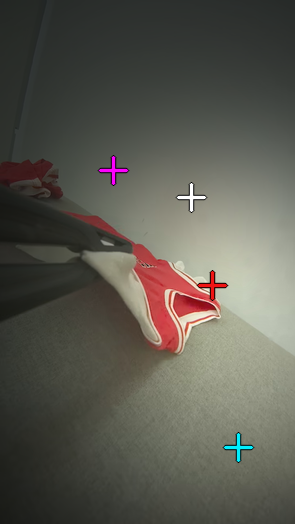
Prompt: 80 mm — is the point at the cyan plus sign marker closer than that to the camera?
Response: no

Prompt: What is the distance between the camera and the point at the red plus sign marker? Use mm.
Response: Maybe 570 mm.

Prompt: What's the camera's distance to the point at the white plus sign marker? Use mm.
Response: I'd estimate 600 mm.

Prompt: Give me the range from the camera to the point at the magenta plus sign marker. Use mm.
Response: Looks like 761 mm.

